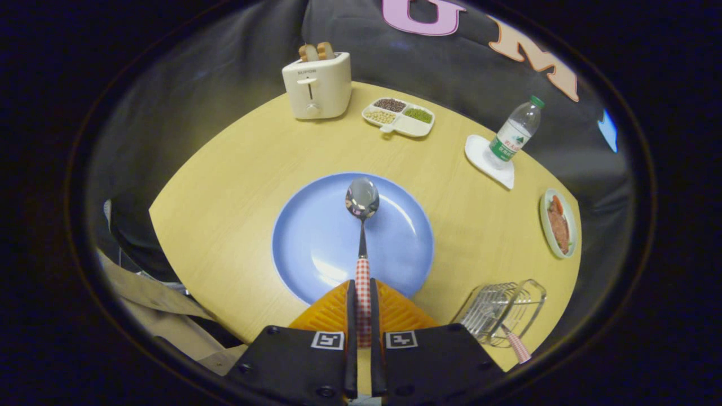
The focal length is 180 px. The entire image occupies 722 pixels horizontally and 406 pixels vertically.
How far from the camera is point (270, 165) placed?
30.5 cm

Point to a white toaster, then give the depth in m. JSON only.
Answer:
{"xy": [318, 84], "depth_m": 0.268}

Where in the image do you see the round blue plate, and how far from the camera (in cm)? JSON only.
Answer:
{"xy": [304, 242], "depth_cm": 23.6}

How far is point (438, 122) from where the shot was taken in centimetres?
39.5

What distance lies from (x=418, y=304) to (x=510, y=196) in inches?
12.35

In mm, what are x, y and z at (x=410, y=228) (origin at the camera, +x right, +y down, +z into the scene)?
(63, 29, 251)

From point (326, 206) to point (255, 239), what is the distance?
12.7 centimetres

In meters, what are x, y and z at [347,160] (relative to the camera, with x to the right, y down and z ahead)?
(-0.031, -0.100, 0.314)

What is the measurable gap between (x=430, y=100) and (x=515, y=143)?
0.382 meters

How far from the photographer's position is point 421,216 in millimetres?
245

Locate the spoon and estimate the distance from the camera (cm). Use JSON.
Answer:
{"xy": [362, 198], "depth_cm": 20.6}

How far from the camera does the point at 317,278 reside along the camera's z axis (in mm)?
216

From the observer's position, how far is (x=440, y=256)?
246mm

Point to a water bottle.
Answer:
(514,134)

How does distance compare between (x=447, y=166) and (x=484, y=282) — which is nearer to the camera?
(x=484, y=282)

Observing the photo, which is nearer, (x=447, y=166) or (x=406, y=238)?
(x=406, y=238)

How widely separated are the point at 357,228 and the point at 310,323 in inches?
7.02

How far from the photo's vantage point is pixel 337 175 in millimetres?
260

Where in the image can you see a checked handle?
(517,344)

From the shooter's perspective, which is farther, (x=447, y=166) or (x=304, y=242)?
(x=447, y=166)

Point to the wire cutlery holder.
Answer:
(502, 309)

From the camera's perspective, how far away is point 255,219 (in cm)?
25.7

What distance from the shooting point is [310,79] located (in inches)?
9.86
